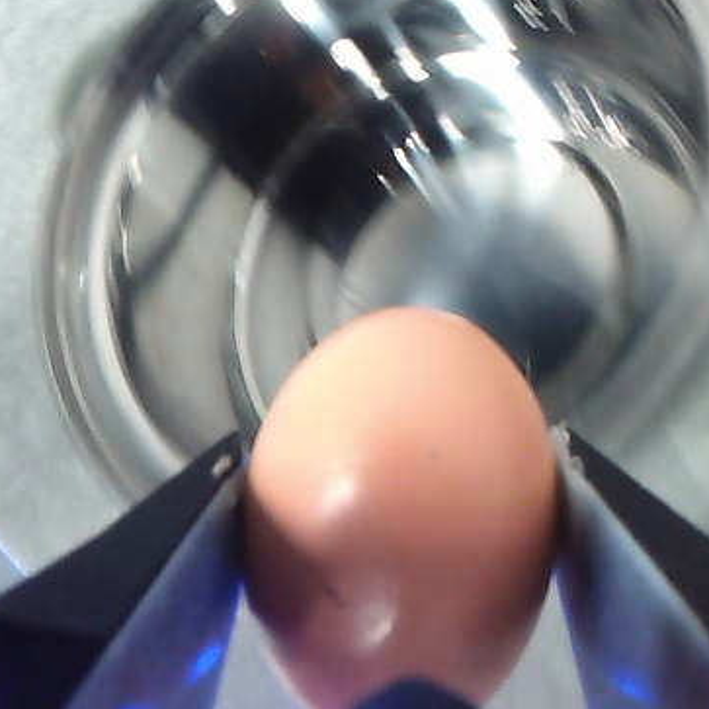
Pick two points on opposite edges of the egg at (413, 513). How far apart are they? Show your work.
Real size ≈ 4.4 cm
Endpoints: (243, 513), (557, 513)
Apparent size = 557 - 243 = 314 px
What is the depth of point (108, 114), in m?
0.315
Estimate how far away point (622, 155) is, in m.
0.349
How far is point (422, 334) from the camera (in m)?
0.129
